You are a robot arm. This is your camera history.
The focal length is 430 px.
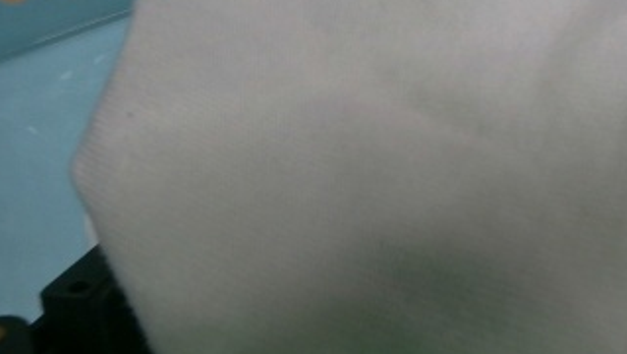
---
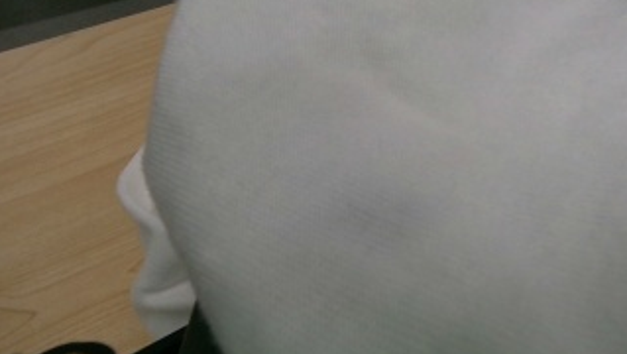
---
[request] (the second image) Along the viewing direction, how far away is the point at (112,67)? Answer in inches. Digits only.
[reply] 10.6
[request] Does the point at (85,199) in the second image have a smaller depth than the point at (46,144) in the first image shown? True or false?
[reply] False
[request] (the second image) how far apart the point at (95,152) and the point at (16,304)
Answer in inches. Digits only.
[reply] 3.2
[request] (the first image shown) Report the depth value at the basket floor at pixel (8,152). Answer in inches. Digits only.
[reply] 5.8
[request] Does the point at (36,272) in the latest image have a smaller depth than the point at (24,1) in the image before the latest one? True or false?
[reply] False
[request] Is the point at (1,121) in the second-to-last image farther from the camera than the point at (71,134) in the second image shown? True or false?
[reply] False
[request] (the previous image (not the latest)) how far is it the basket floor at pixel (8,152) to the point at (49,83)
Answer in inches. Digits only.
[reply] 1.1
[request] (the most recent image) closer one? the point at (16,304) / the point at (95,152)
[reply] point at (16,304)
